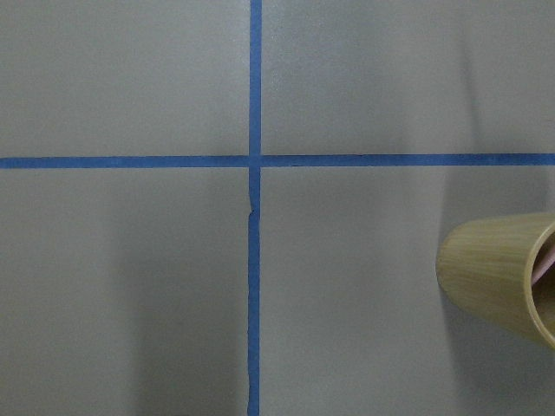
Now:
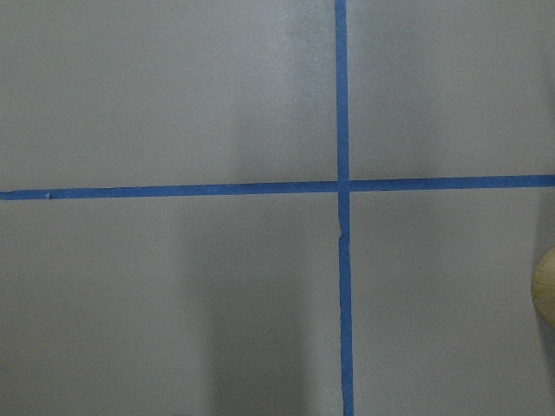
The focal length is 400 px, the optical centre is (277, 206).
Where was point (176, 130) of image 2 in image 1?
[76, 96]
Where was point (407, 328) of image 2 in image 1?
[315, 306]
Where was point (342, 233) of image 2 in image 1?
[251, 210]
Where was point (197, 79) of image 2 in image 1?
[100, 41]
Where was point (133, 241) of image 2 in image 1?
[26, 216]
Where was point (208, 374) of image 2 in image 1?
[107, 358]
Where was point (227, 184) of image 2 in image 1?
[132, 156]
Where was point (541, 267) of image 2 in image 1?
[445, 245]
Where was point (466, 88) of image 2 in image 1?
[380, 65]
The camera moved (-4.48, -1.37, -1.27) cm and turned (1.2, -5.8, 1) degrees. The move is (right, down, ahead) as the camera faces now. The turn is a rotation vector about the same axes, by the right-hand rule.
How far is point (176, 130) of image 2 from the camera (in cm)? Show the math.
In image 1: (76, 96)
Lens distortion: small
With the camera's turn undone = (76, 96) rotated by (-1.2, 5.8, -1) degrees = (124, 113)
Shift in x = 124 − 176 = -52 px
Pixels from centre = 124 − 277 = -153 px
Depth = (focal length × move right − pixels from centre × move ahead) ÷ shift = (400 × (-4.48) − (-153) × (-1.27)) ÷ (-52) = (-1792 − 194.31) ÷ (-52) = -1986.31 ÷ (-52) = 38.2 cm
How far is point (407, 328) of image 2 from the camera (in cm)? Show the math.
In image 1: (315, 306)
Lens distortion: small
With the camera's turn undone = (315, 306) rotated by (-1.2, 5.8, -1) degrees = (359, 316)
Shift in x = 359 − 407 = -48 px
Pixels from centre = 359 − 277 = 82 px
Depth = (focal length × move right − pixels from centre × move ahead) ÷ shift = (400 × (-4.48) − 82 × (-1.27)) ÷ (-48) = (-1792 − (-104.14)) ÷ (-48) = -1687.86 ÷ (-48) = 35.2 cm
